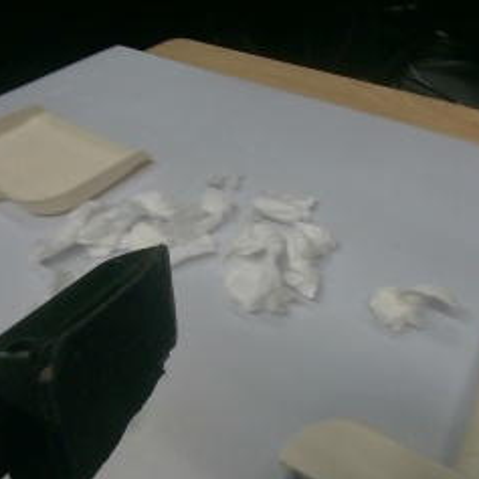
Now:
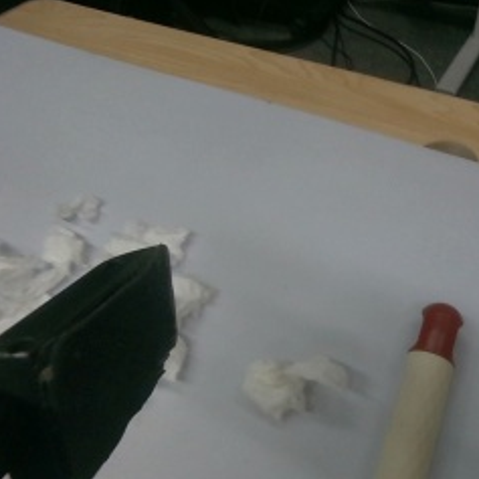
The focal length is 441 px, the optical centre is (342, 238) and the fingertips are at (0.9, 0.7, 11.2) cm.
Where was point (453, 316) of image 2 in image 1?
out of view
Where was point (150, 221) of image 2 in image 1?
[284, 189]
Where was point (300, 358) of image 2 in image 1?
[416, 284]
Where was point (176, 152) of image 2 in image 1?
[300, 145]
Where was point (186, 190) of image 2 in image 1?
[311, 171]
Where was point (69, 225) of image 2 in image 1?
[218, 190]
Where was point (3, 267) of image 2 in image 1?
[174, 212]
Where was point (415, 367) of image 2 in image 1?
out of view
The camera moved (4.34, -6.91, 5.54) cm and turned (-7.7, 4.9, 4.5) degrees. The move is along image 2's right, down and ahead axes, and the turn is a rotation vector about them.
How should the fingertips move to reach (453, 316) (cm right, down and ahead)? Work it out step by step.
Same point in image 1: out of view, so can't triangulate
Estimated depth ~ 22.2 cm
Right of the camera = (x - centre x) * depth / focal length = (453 - 342) * 22.2 / 441 = 5.6 cm
Down from the camera = (y - centre y) * depth / focal length = (316 - 238) * 22.2 / 441 = 3.9 cm
Offset = (right, down, depth) - fingertips = (5.6, 3.9, 22.2) - (0.9, 0.7, 11.2) = (4.7, 3.2, 11.0) cm
Would the fingertips close on that exact spot? no
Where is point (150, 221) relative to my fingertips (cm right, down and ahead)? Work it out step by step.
Same point in image 1: (284, 189)
Lens distortion: small
Corrected for the turn = (284, 189) rotated by (7.7, -4.9, -4.5) degrees = (237, 133)
Shift in y = 133 - 221 = -88 px
Pixels from centre = 133 - 238 = -105 px
Depth = (focal length * move down - pixels from centre * move ahead) / shift = (441 * (-6.91) - (-105) * 5.54) / (-88) = (-3047.31 - (-581.7)) / (-88) = -2465.61 / (-88) = 28.0 cm
Right of the camera = (x - centre x) * depth / focal length = (150 - 342) * 28.0 / 441 = -12.2 cm
Down from the camera = (y - centre y) * depth / focal length = (221 - 238) * 28.0 / 441 = -1.1 cm
Offset = (right, down, depth) - fingertips = (-12.2, -1.1, 28.0) - (0.9, 0.7, 11.2) = (-13.1, -1.8, 16.8) cm
Would the fingertips close on that exact spot? no
